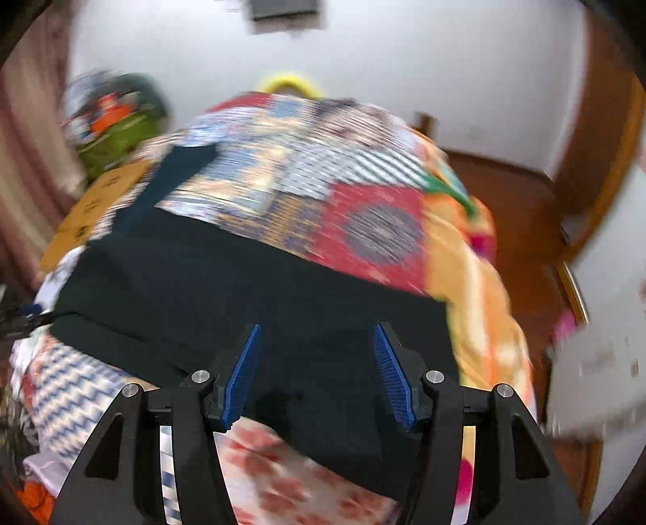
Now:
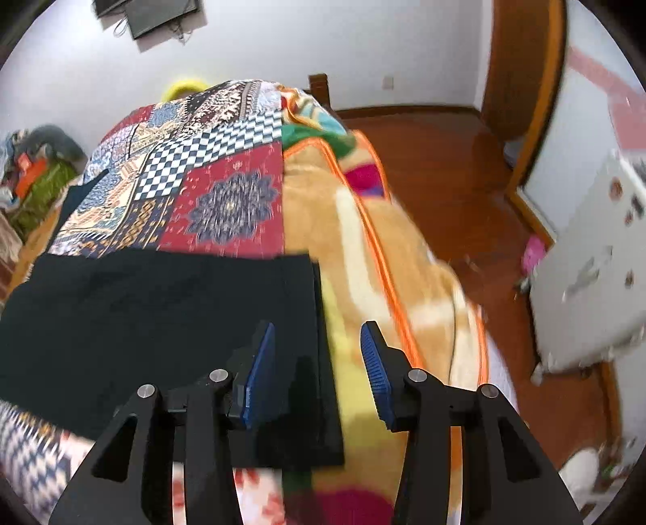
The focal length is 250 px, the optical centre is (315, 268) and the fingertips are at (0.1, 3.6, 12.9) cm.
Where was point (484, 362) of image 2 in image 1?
[528, 396]
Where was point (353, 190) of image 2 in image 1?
[474, 251]
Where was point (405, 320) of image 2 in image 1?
[492, 355]
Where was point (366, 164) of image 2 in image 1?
[485, 233]
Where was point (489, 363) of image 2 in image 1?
[530, 398]
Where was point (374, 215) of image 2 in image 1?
[487, 276]
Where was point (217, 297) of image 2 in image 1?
[385, 314]
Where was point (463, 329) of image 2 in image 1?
[522, 370]
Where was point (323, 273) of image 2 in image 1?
[455, 311]
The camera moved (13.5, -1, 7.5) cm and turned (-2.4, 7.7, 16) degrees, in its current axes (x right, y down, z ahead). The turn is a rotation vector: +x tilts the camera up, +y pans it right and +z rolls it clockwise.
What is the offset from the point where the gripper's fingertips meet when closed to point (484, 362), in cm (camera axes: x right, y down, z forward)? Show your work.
In image 1: (528, 396)
Lens distortion: too large to triangulate
Depth by eye ≈ 19.5 cm
Right of the camera ≈ 17.0 cm
Down from the camera ≈ 9.5 cm
Offset = (right, down, depth) - fingertips = (17.0, 9.5, 19.5) - (0.1, 3.6, 12.9) = (16.9, 5.9, 6.6) cm
If I closed now, would that point be between the fingertips? no
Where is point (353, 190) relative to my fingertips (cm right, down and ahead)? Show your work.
In image 1: (474, 251)
Lens distortion: too large to triangulate
Depth by eye ≈ 30.3 cm
Right of the camera ≈ 4.8 cm
Down from the camera ≈ -10.0 cm
Offset = (right, down, depth) - fingertips = (4.8, -10.0, 30.3) - (0.1, 3.6, 12.9) = (4.7, -13.6, 17.4) cm
If I closed now, would that point be between the fingertips? no
